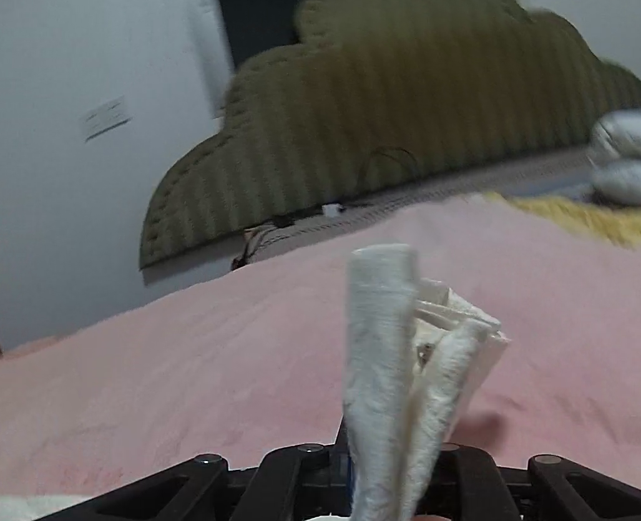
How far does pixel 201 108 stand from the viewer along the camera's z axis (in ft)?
4.442

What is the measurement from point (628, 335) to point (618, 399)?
68 mm

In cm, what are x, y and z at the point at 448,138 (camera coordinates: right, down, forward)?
(38.5, -38.4, 138.3)

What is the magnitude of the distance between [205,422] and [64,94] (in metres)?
1.408

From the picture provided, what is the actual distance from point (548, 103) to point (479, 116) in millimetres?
269

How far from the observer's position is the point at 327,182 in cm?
137.6

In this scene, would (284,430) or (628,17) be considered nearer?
(284,430)

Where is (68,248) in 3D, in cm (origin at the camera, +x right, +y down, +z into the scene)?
(-82.0, -6.3, 137.1)

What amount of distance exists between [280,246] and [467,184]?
59.5 cm

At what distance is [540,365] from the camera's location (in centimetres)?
24.5

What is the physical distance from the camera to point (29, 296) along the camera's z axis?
1378 millimetres

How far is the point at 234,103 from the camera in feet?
4.335

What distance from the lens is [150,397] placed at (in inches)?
15.24

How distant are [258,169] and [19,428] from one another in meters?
1.046

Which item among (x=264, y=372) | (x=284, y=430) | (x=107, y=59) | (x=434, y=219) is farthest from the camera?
(x=107, y=59)

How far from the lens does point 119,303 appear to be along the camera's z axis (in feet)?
4.639

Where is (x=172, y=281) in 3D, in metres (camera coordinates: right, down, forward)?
(-0.464, 0.057, 1.419)

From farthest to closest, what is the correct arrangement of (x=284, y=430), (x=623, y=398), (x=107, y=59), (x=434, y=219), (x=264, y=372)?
(x=107, y=59) > (x=434, y=219) > (x=264, y=372) > (x=284, y=430) > (x=623, y=398)

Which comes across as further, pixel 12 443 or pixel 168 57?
pixel 168 57

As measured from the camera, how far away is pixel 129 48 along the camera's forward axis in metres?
1.300

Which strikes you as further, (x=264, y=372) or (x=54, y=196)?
(x=54, y=196)

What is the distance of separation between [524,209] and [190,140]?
1.053 meters

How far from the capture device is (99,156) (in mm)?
1341
